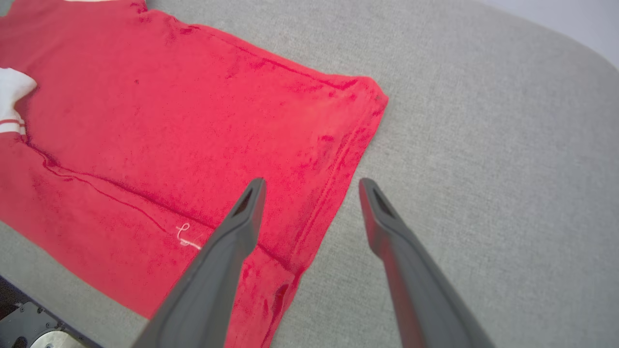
From the camera's point of view, is the point at (x=113, y=238) or the point at (x=403, y=246) farther away? The point at (x=113, y=238).
Does the point at (x=200, y=116) or the point at (x=383, y=299) sit farther from the camera? The point at (x=200, y=116).
Estimate depth: the point at (x=97, y=76). Report lengths in cm. Round it. Write numbers in words. Twenty-three centimetres.
i need the depth for the point at (x=275, y=147)
Report lengths in cm. Round it. Write numbers in words. Twenty centimetres.
